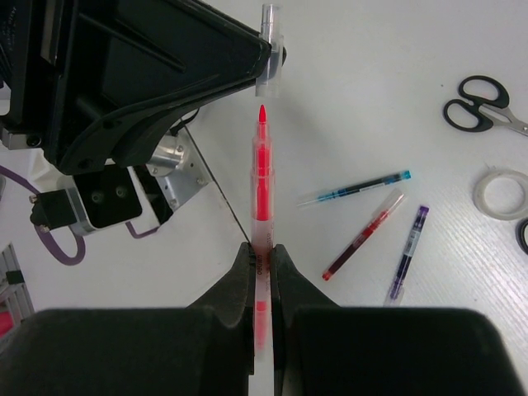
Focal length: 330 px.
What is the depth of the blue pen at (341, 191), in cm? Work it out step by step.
True size: about 13.7 cm
Edges: (300, 202), (410, 174)
Size in the image = sqrt((410 - 300)^2 + (202 - 174)^2) = 114 px
Depth = focal length * true size / size in the image = 330 * 13.7 / 114 = 39.7 cm
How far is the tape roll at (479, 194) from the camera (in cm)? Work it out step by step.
True size: about 5.0 cm
Edges: (500, 171), (500, 219)
Size in the image = 219 - 171 = 48 px
Depth = focal length * true size / size in the image = 330 * 5.0 / 48 = 34.4 cm
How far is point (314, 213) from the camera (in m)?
0.417
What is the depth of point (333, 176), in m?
0.408
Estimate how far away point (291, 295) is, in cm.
8.6
